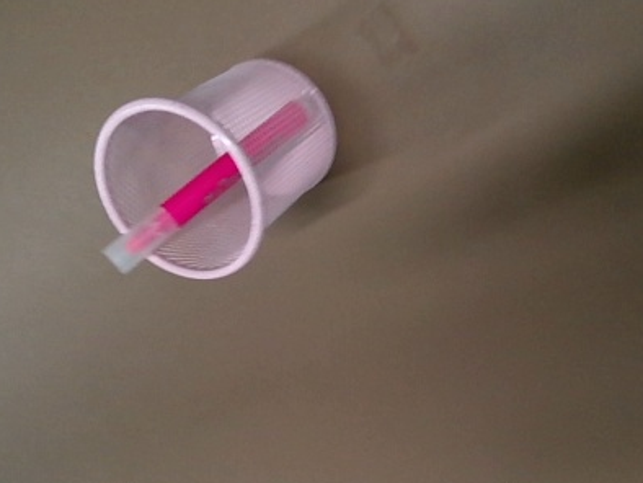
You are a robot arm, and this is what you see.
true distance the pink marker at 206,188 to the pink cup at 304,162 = 48 millimetres
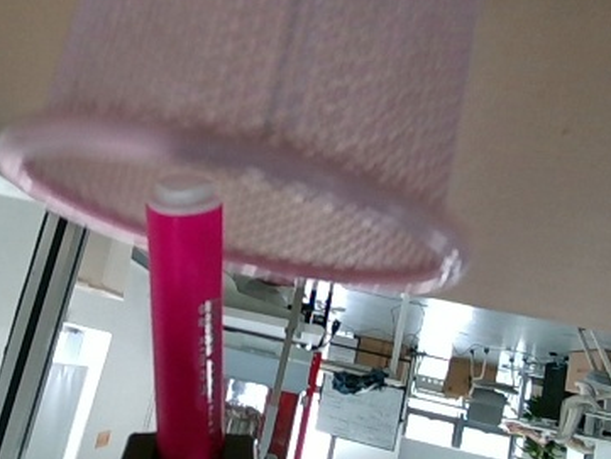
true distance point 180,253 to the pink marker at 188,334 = 18 millimetres
